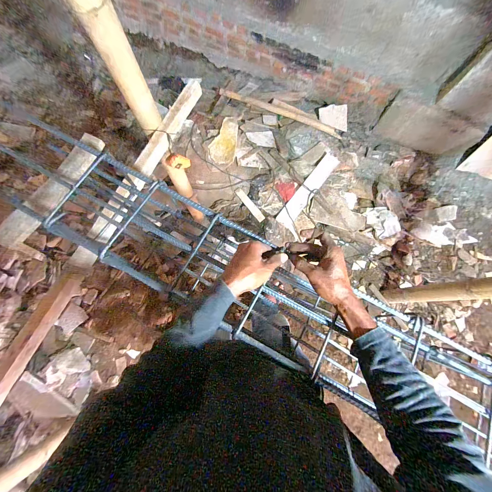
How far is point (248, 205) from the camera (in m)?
1.441
